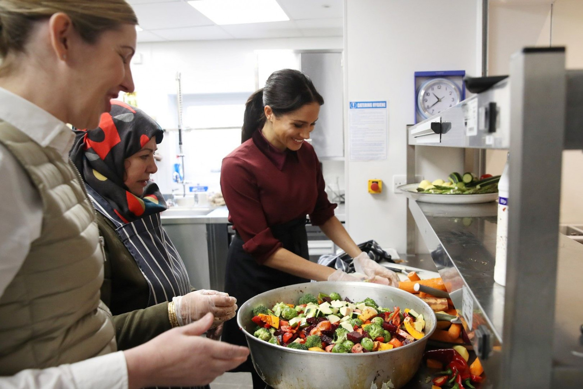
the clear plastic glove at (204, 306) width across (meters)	0.11
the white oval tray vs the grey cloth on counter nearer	white oval tray
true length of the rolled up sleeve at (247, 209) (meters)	0.38
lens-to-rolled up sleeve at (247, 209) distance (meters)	1.99
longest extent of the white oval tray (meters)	0.33
